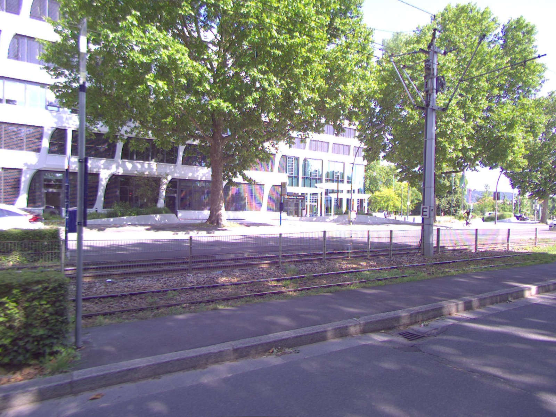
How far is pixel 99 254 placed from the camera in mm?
9775

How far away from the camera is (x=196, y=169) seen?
115ft

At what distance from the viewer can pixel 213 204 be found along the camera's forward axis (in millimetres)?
24181

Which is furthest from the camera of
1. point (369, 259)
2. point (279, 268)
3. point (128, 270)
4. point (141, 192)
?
point (141, 192)

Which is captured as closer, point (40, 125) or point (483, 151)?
point (40, 125)

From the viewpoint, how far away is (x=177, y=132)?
22456mm

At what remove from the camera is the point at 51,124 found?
28029mm

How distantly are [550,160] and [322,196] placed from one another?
116ft

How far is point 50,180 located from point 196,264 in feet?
86.4

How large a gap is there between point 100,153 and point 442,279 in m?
30.9

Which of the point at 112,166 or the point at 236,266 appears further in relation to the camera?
the point at 112,166

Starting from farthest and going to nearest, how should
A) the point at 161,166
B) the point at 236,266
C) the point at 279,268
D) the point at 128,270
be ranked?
1. the point at 161,166
2. the point at 236,266
3. the point at 279,268
4. the point at 128,270

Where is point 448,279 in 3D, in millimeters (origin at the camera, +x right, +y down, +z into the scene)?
(3577, 1449, 7439)

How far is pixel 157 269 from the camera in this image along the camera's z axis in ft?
27.1

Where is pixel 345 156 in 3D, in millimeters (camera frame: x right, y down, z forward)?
(13943, -10338, 72190)

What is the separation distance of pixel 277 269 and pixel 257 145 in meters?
19.8

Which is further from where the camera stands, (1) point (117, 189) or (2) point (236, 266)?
(1) point (117, 189)

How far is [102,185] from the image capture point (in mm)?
30178

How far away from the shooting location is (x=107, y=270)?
7.57 m

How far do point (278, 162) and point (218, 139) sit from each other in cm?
1696

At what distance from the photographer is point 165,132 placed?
26.0 m

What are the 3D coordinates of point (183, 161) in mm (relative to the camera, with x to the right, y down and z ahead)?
(-9779, -4680, 34828)

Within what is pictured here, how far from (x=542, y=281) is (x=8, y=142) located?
34.1 metres
